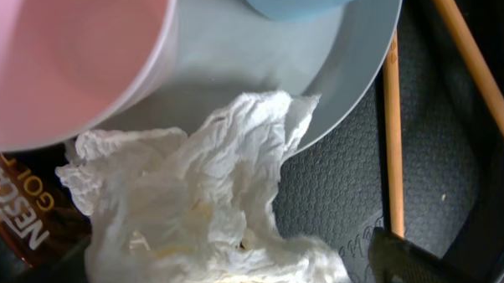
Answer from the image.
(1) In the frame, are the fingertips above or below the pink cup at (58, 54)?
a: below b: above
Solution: a
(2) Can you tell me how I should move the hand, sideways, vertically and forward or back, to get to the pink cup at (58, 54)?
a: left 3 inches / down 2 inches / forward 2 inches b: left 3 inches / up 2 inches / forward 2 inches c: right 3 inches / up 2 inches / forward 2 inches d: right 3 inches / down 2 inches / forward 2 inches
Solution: b
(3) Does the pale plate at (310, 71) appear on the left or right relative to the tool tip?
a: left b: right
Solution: b
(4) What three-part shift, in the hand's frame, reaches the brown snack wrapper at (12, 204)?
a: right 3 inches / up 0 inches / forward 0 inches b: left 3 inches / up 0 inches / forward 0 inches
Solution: b
